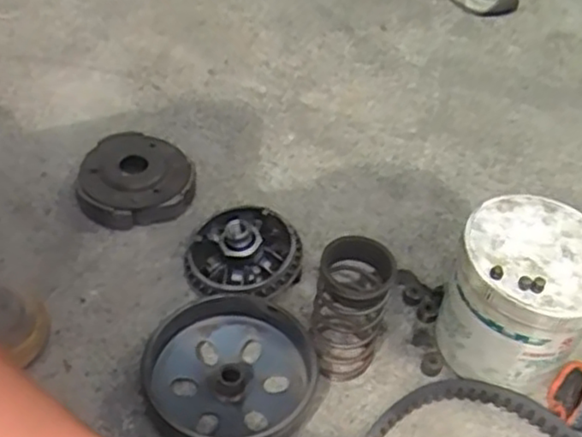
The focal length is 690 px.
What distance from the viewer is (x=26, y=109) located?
0.752 m

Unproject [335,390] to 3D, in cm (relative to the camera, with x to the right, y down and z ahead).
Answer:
(3.7, 14.1, 56.4)

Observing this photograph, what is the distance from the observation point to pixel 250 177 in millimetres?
717

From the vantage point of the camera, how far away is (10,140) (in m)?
0.719

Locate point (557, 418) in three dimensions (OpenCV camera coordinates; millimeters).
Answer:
(212, 159, 541)

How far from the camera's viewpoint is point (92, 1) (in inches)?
35.00

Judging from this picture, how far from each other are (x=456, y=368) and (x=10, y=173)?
0.464m

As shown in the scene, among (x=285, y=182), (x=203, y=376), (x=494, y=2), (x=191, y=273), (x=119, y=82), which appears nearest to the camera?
(x=203, y=376)

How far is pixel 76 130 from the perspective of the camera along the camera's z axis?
737mm

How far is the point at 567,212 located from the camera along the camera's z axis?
0.542 m

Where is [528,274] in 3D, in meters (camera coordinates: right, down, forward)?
(0.172, 0.041, 0.493)

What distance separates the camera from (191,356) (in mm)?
571

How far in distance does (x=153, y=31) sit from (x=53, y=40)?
0.119m

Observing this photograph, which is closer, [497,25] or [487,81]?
[487,81]

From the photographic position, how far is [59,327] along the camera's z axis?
0.580 metres

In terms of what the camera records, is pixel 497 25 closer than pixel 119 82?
No

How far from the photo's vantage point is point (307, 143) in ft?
2.478

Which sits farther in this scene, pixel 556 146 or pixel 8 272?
pixel 556 146

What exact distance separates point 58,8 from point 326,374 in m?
0.592

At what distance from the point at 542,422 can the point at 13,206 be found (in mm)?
509

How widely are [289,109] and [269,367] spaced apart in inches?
13.35

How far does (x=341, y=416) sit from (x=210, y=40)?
51.5cm

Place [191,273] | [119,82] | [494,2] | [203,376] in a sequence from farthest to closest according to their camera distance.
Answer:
[494,2] → [119,82] → [191,273] → [203,376]
